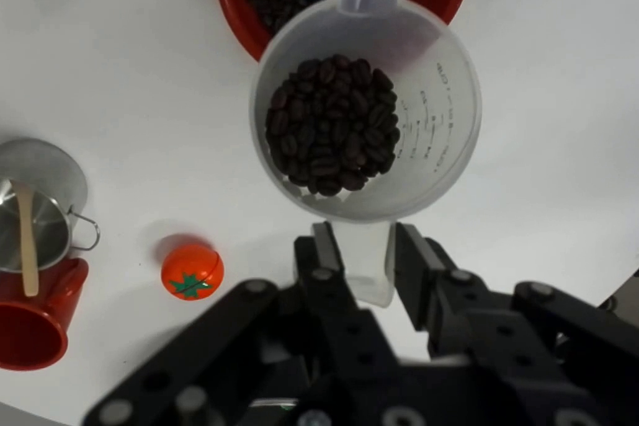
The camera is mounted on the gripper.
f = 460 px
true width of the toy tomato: 0.061 meters
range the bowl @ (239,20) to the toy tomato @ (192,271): 0.242 meters
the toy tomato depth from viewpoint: 0.437 meters
